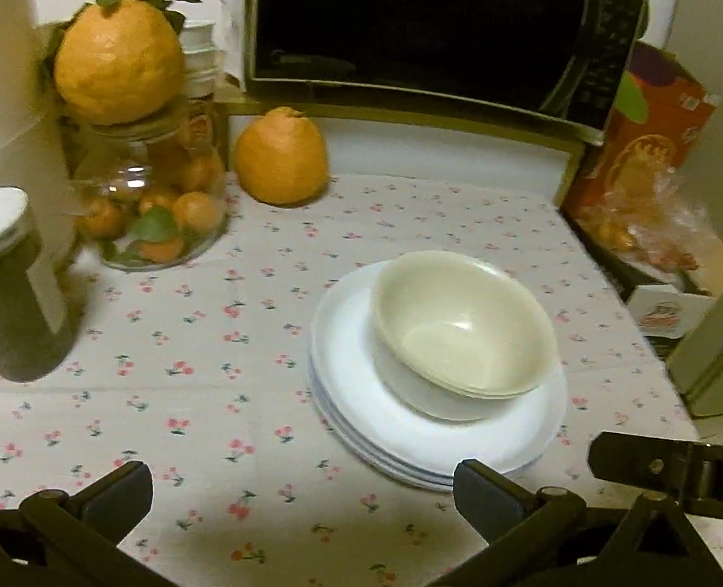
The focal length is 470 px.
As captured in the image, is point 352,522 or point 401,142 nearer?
point 352,522

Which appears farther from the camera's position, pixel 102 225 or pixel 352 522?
pixel 102 225

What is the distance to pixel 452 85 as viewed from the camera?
459mm

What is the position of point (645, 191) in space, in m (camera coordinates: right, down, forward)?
(0.496, -0.191, 0.689)

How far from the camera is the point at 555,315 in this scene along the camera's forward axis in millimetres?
407

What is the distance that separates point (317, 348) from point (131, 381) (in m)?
0.121

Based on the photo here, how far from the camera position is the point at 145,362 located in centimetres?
27.7

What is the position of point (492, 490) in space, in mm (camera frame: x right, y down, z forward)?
(35, 49, 108)

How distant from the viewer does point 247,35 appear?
0.388 m

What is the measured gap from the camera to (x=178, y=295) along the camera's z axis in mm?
327

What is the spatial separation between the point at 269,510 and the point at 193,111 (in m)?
0.355

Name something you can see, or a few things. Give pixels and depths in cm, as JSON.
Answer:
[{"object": "cherry-print cloth", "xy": [180, 369], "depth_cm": 27.8}, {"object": "microwave", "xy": [431, 25], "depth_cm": 40.9}]

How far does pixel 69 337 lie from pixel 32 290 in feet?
0.187

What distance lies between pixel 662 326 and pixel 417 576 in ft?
2.446

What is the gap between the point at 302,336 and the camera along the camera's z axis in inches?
12.66

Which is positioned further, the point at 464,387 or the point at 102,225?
the point at 102,225

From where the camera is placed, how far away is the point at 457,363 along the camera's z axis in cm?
29.9

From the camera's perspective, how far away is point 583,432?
304mm
